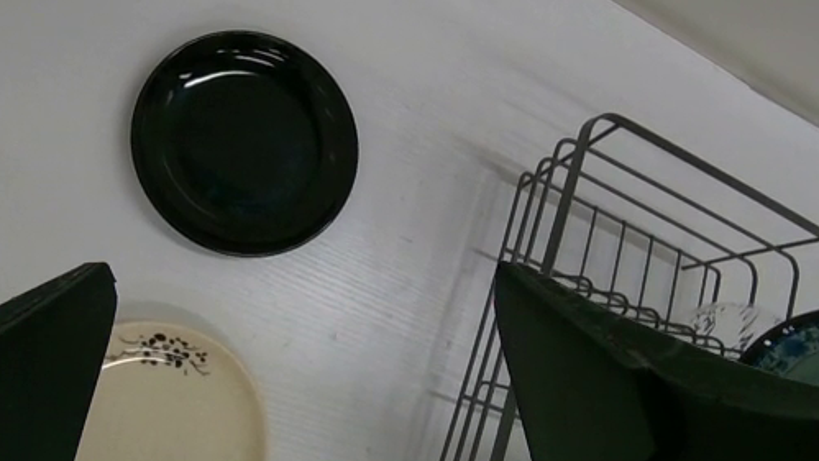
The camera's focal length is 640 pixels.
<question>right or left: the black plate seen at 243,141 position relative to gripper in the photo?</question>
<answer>Left.</answer>
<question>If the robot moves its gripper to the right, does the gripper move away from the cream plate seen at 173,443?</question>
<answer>Yes.</answer>
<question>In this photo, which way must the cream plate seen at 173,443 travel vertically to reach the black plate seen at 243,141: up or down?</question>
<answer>Up.</answer>
